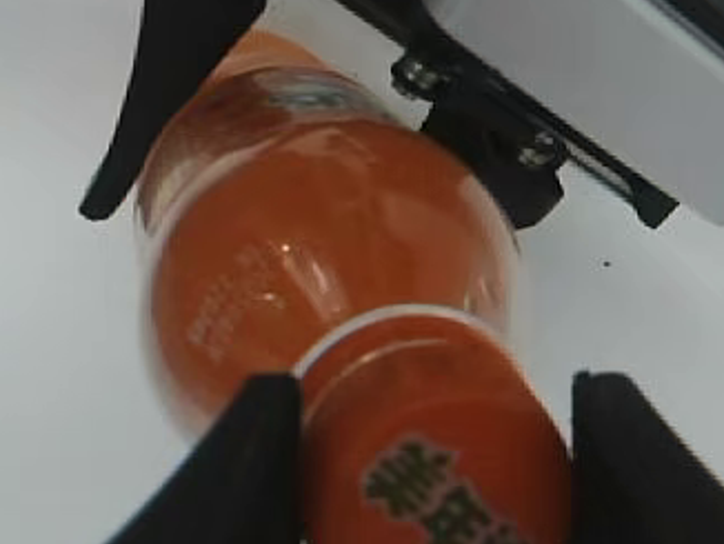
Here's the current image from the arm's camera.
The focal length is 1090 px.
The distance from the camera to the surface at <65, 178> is 0.326 metres.
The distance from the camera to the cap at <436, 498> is 0.111 metres.
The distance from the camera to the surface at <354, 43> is 0.331 metres.
